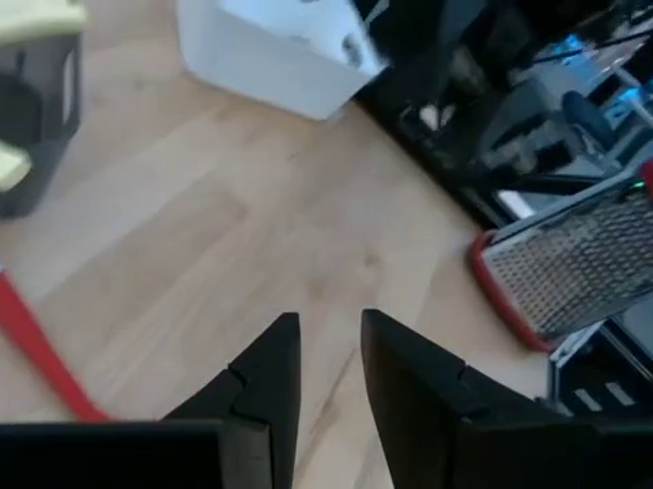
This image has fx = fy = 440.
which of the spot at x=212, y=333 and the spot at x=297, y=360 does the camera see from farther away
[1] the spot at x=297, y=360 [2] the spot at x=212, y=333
2

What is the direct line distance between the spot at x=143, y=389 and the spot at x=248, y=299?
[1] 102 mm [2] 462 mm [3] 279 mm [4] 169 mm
1

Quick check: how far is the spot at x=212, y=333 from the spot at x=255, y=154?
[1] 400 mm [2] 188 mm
2

